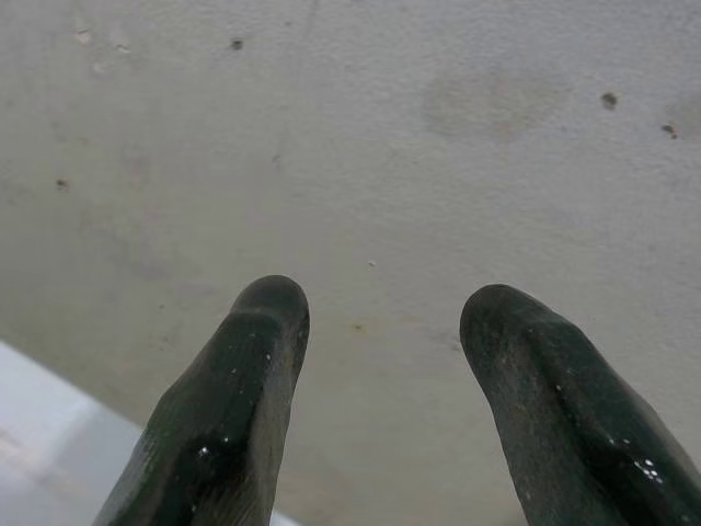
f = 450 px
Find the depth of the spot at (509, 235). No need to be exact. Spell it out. twenty-nine centimetres
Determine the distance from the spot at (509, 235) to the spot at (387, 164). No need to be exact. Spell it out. nine centimetres
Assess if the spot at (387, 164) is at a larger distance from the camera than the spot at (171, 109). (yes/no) no
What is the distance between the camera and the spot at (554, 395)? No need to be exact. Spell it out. six centimetres
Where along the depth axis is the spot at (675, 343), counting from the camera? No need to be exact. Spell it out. twenty-eight centimetres
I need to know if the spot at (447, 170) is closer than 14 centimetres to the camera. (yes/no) no
